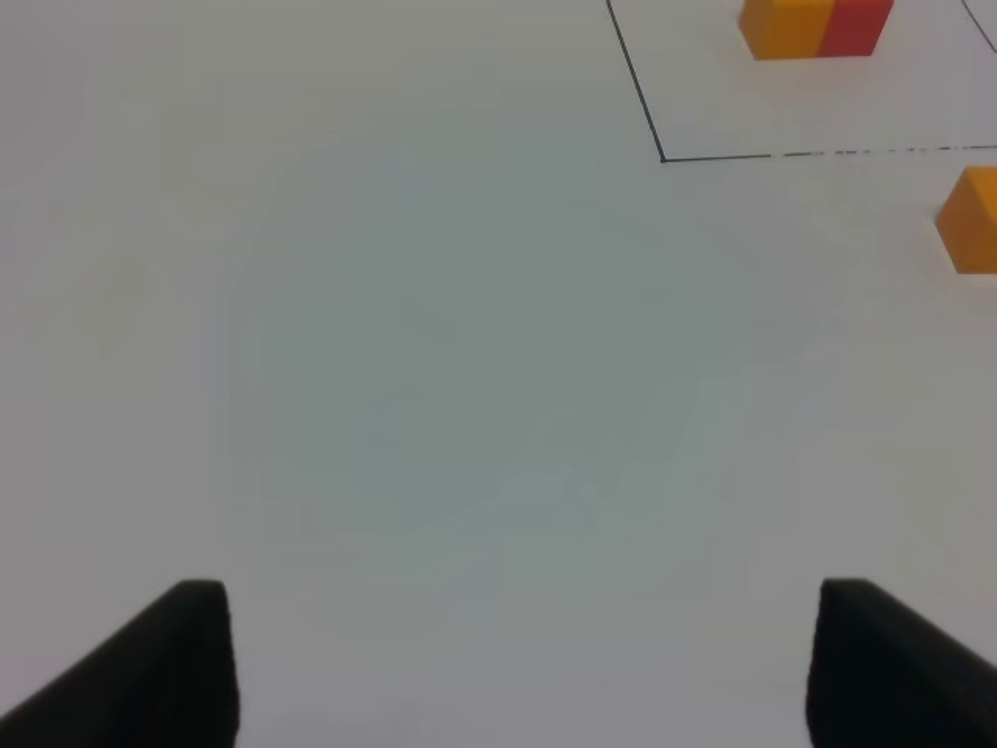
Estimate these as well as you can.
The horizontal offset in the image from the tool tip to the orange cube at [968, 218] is 23.0cm to the right.
